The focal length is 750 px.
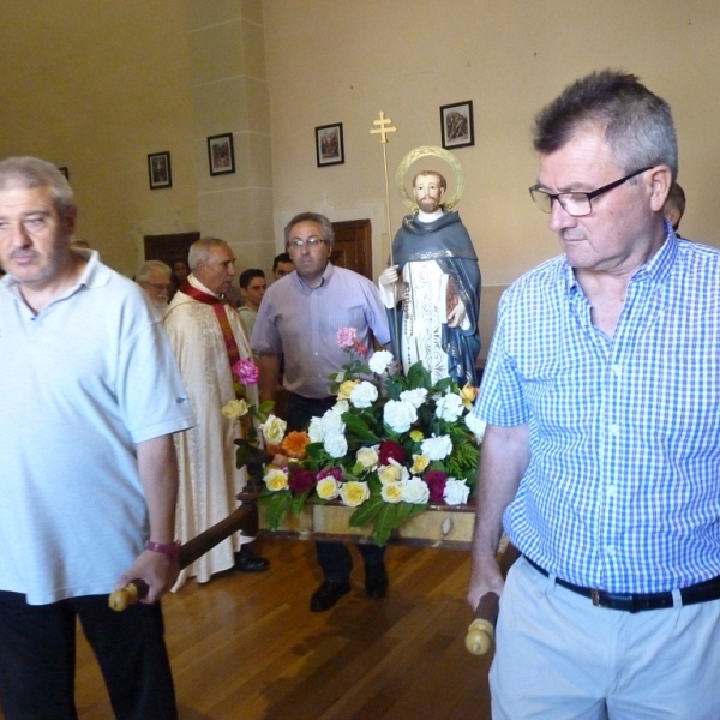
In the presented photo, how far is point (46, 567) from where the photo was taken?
5.19ft

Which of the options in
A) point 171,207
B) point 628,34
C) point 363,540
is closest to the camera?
point 363,540

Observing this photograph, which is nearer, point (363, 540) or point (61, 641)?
point (61, 641)

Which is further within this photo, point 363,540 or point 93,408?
point 363,540

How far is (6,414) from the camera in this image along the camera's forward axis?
159 centimetres

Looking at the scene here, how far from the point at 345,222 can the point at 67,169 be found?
3765 mm

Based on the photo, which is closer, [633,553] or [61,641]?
[633,553]

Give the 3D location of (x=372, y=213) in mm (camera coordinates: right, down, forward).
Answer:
(115, -1341, 6797)

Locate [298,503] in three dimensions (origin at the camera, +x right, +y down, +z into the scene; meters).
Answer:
(-0.18, 0.42, 2.18)

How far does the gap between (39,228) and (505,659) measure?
1268 millimetres

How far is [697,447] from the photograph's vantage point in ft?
4.00

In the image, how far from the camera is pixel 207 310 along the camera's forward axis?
12.2ft

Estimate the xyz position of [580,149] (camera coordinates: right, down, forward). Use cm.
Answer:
(35, -34, 119)

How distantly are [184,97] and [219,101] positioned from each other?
789 millimetres

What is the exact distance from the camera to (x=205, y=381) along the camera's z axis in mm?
3654

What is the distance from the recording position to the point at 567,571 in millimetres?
1284

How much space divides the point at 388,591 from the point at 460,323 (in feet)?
4.45

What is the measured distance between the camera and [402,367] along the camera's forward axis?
9.86 ft

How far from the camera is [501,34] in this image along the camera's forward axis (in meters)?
6.00

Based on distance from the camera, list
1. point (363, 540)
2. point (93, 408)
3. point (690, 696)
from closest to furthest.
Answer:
point (690, 696), point (93, 408), point (363, 540)

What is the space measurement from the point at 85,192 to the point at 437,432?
7335 millimetres

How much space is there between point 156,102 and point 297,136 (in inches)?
72.5

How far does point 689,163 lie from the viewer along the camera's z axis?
5375 millimetres
